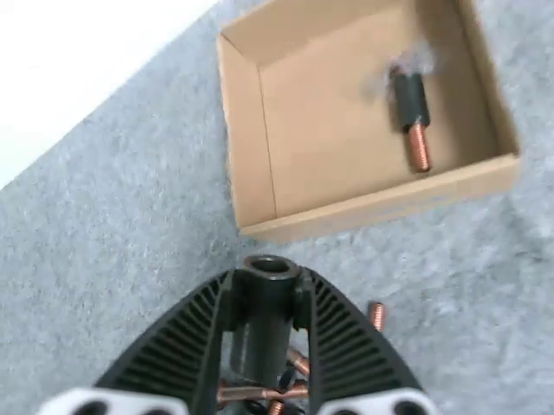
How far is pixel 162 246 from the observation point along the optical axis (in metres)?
0.35

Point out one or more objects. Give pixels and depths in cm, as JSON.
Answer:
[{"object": "cardboard box", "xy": [329, 139], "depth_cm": 28.3}]

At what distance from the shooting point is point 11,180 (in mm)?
489

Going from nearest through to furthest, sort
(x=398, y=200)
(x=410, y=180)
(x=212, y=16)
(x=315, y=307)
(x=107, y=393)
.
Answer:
(x=107, y=393) → (x=315, y=307) → (x=398, y=200) → (x=410, y=180) → (x=212, y=16)

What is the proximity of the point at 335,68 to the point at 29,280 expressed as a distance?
0.41 meters

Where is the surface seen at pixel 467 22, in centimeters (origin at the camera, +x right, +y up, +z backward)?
(10.2, 10.5, -22.1)

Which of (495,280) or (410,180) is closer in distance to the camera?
(495,280)

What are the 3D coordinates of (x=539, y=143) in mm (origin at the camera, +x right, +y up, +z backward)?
(140, 36, -217)

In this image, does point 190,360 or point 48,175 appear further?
point 48,175

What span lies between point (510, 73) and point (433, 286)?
0.14m

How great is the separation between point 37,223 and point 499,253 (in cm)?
47.8

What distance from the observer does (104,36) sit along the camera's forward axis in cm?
36.2

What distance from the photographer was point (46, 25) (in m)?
0.34

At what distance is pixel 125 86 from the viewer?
426 millimetres

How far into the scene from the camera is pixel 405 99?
24.3cm

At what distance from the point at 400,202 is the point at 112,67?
329mm

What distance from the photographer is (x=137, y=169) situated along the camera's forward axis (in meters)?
0.39

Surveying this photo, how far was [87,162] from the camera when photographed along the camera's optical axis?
43.4cm
